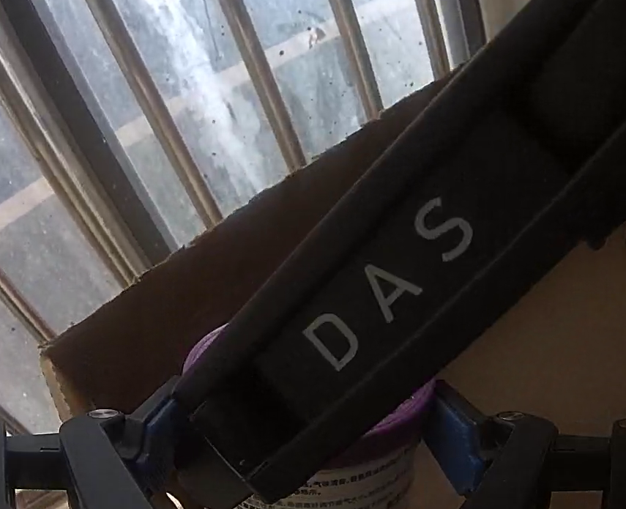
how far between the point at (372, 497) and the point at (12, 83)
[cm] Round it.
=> 56 cm
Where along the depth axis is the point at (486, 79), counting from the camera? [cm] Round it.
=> 7 cm
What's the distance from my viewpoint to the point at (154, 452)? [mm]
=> 99 mm
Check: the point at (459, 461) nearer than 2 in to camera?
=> no
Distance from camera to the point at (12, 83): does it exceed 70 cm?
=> no
